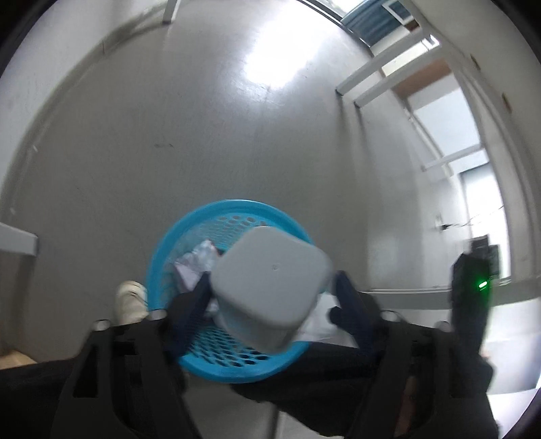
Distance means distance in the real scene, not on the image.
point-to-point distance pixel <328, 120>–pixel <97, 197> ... 937 millimeters
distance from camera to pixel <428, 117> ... 1698 millimeters
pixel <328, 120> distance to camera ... 857 millimeters
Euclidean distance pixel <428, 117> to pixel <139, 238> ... 2814 millimeters
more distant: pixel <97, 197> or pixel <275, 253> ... Pixel <97, 197>
